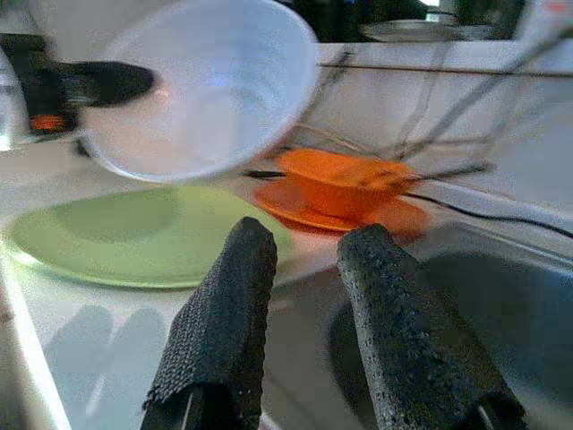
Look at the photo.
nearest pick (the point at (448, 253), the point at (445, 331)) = point at (445, 331)
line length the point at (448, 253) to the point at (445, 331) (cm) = 36.9
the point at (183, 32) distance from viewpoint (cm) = 27.9
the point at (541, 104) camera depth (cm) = 43.8
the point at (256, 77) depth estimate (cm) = 27.1
